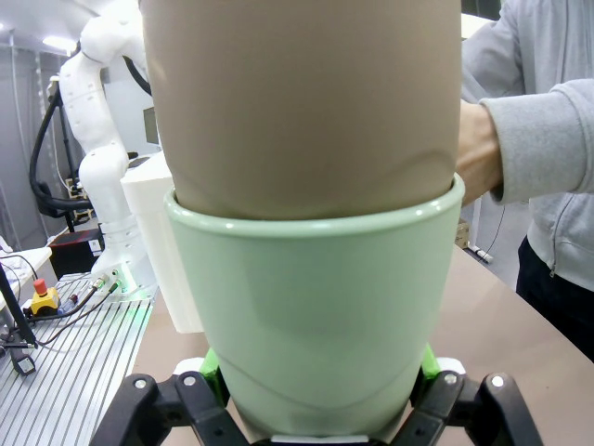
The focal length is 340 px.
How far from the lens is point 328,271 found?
0.202 feet

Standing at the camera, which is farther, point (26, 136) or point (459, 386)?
point (26, 136)

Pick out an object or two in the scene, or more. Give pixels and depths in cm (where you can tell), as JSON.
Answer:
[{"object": "basket", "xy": [159, 245]}, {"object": "tan cup", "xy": [302, 103], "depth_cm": 5.3}, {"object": "brown table", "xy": [492, 325], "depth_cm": 41.8}, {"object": "pale green cup", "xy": [316, 297], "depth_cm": 6.4}, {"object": "grey sleeve", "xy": [548, 130]}]

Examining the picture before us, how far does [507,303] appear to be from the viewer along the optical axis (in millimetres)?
455

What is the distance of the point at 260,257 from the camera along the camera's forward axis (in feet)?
0.203

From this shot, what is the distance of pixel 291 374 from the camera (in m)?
0.075

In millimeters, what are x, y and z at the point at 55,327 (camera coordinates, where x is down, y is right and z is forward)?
(255, -653, 709)

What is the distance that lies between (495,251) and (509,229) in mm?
533

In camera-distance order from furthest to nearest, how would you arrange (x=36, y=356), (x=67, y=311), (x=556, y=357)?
1. (x=67, y=311)
2. (x=36, y=356)
3. (x=556, y=357)

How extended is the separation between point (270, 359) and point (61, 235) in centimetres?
287.9

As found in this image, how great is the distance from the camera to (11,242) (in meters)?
2.697

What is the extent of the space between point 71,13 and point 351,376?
15.520ft

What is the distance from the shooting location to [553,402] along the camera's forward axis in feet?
0.881

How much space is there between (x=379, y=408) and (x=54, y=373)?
780 millimetres

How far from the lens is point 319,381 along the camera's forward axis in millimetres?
75

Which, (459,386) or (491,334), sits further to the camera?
(491,334)

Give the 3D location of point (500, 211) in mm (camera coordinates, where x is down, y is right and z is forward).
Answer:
(-230, 2176, 3128)

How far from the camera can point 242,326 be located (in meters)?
0.072
